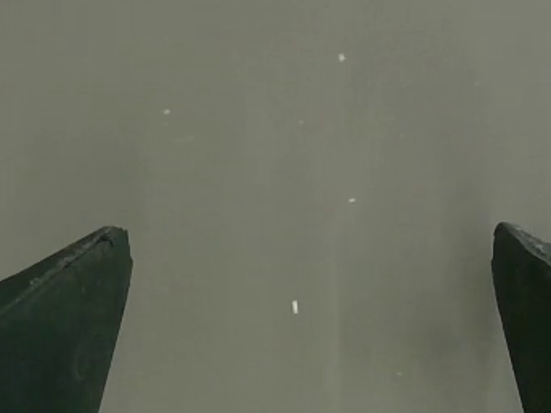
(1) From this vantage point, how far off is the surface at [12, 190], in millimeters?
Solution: 309 millimeters.
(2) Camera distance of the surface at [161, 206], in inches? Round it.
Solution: Somewhere near 14 inches.
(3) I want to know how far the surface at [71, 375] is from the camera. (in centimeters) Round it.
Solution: Estimated at 12 centimeters.
